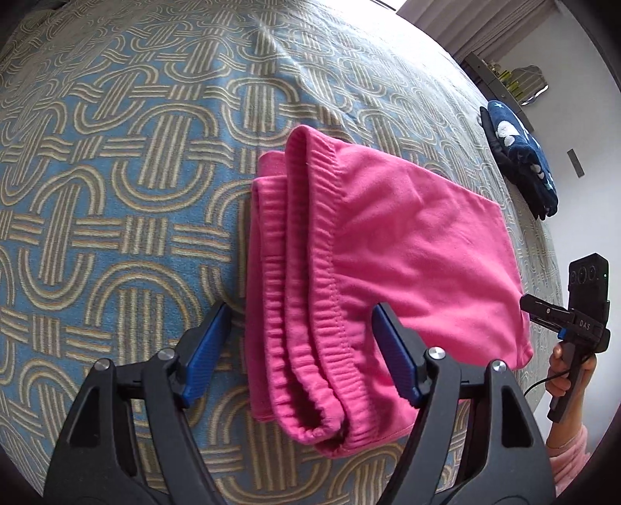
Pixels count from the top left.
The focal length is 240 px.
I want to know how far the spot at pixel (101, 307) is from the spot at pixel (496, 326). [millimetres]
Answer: 276 mm
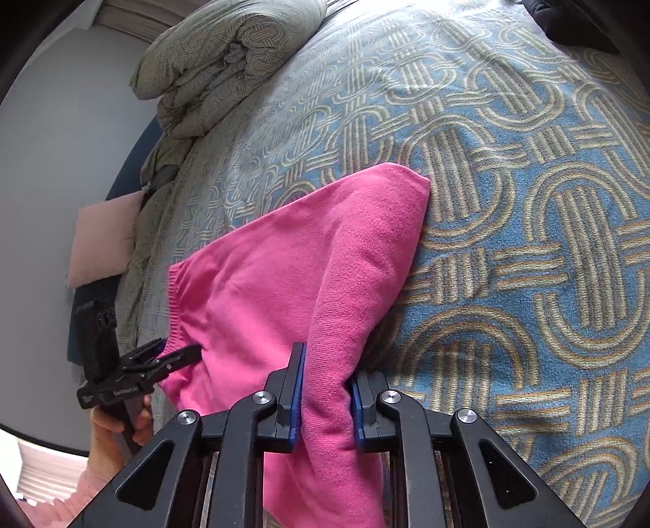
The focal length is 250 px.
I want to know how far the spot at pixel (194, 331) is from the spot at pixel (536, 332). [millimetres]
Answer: 281 mm
